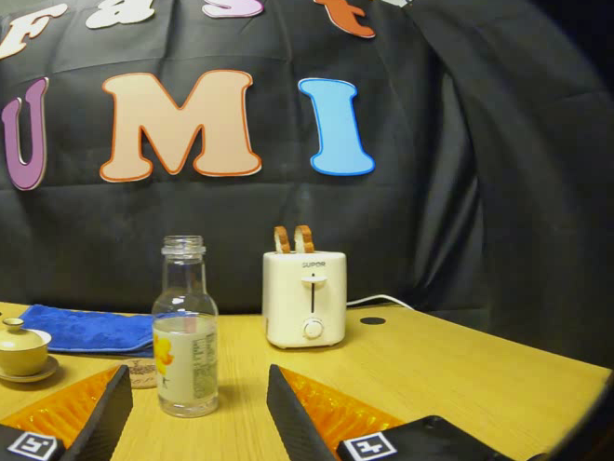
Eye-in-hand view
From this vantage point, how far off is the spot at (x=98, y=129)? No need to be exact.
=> roughly 22 inches
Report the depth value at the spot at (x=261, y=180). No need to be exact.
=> roughly 27 inches
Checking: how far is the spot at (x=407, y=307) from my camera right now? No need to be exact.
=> roughly 30 inches
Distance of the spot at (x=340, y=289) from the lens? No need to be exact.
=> roughly 19 inches
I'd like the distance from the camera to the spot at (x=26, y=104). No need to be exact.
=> roughly 18 inches
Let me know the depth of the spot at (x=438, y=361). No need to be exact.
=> roughly 16 inches
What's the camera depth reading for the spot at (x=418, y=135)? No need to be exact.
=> roughly 32 inches
